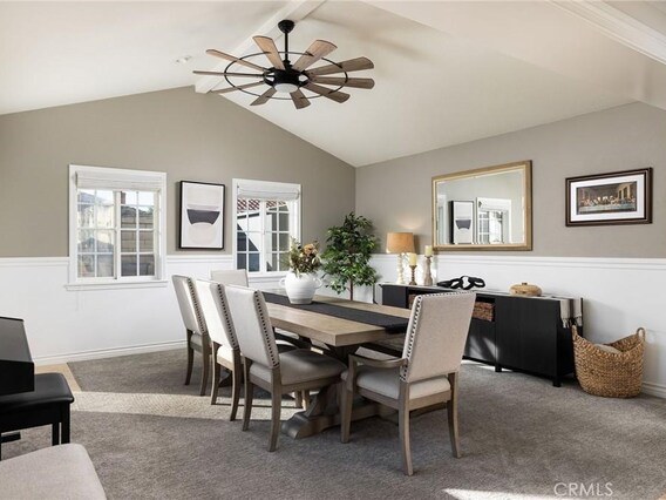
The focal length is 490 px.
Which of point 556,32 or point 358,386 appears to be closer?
point 556,32

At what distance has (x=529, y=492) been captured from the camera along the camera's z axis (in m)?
2.40

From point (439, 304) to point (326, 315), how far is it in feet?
3.43

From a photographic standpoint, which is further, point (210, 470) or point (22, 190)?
point (22, 190)

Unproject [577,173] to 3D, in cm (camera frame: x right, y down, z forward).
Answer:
(223, -70, 455)

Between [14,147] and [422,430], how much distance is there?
4.52 metres

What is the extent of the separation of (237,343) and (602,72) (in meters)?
2.68

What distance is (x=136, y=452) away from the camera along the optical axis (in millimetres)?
2814

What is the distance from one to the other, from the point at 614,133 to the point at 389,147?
2.58 metres

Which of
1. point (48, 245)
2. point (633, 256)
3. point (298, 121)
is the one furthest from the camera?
point (298, 121)

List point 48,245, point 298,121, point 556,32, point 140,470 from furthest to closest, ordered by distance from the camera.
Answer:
point 298,121, point 48,245, point 140,470, point 556,32

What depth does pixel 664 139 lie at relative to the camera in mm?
3961

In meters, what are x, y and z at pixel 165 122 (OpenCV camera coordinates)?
(-1.91, -1.45, 5.55)

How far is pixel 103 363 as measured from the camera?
193 inches

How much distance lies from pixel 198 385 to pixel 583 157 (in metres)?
3.96

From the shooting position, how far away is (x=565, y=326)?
13.9 ft

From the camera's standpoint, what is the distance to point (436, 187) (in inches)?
231

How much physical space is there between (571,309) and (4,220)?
17.4 ft

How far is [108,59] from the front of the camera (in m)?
3.95

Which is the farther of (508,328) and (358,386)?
(508,328)

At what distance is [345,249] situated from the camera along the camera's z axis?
6.70m

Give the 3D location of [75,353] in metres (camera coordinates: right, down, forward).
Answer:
(-2.67, 1.08, 5.02)

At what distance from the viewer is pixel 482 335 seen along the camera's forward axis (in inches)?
191
